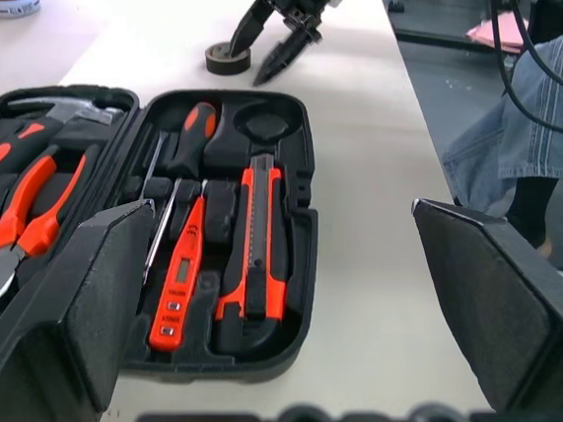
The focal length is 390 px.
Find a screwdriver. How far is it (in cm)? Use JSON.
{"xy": [167, 332], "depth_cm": 19.9}
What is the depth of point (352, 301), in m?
0.23
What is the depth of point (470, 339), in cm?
7.7
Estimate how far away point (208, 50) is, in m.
0.42
